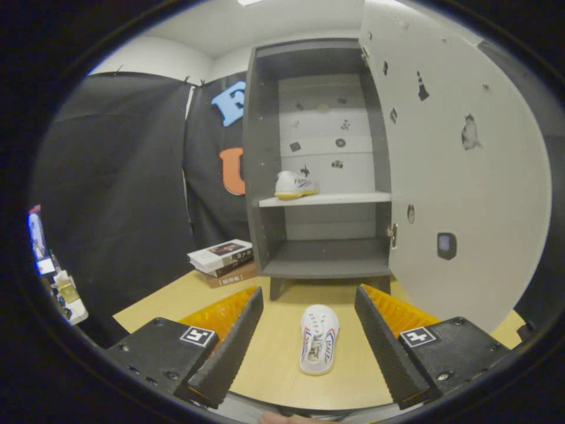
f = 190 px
How far does the spot at pixel 152,143 lie from the point of view of this shot, in centimeters?
=> ~66.1 cm
How far does the spot at pixel 203,186 lie from the point of view of this shot, in centimeters?
=> ~77.2 cm
How far does the spot at pixel 219,142 lie from the point of view of this shot, in centimeters?
=> ~75.3 cm
